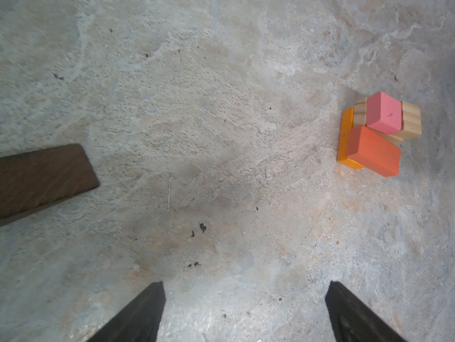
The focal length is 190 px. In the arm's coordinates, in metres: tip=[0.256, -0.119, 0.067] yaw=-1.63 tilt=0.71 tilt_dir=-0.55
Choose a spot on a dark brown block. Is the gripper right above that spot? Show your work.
Dark brown block: pixel (28, 181)
Spot straight below the gripper: (214, 263)
Error right in the picture: about -0.109 m
Error up in the picture: about 0.055 m
Picture right, in the arm's axes = (cos(yaw), sin(yaw)) = (cos(-1.63), sin(-1.63)) = (-0.059, -0.998)
Picture up, in the arm's axes = (-sin(yaw), cos(yaw)) = (0.998, -0.059)
Move = error right * picture right + error up * picture up = -0.109 * (-0.059, -0.998) + 0.055 * (0.998, -0.059) = (0.061, 0.106) m
Goal = tip + move = (0.256, -0.119) + (0.061, 0.106) = (0.317, -0.013) m
Length of the move = sqrt(0.061^2 + 0.106^2) = 0.122 m
Lined up (within 0.02 m)? 0.122 >= 0.02, so no
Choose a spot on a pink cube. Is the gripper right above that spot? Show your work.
Pink cube: pixel (383, 109)
Spot straight below the gripper: (214, 263)
Error right in the picture: about 0.150 m
Error up in the picture: about 0.126 m
Picture right, in the arm's axes = (cos(yaw), sin(yaw)) = (cos(-1.63), sin(-1.63)) = (-0.059, -0.998)
Picture up, in the arm's axes = (-sin(yaw), cos(yaw)) = (0.998, -0.059)
Move = error right * picture right + error up * picture up = 0.150 * (-0.059, -0.998) + 0.126 * (0.998, -0.059) = (0.117, -0.157) m
Goal = tip + move = (0.256, -0.119) + (0.117, -0.157) = (0.373, -0.276) m
Length of the move = sqrt(0.117^2 + (-0.157)^2) = 0.196 m
Lined up (within 0.02 m)? 0.196 >= 0.02, so no
